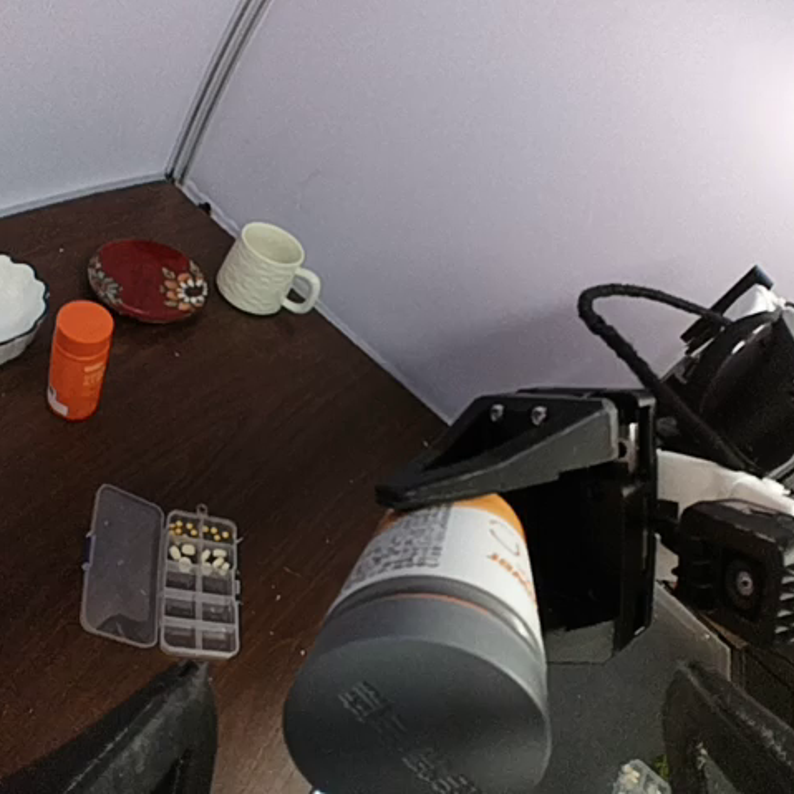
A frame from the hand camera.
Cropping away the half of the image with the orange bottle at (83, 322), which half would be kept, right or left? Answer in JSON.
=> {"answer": "right"}
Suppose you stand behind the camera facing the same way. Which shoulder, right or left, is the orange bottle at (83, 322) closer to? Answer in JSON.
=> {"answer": "left"}
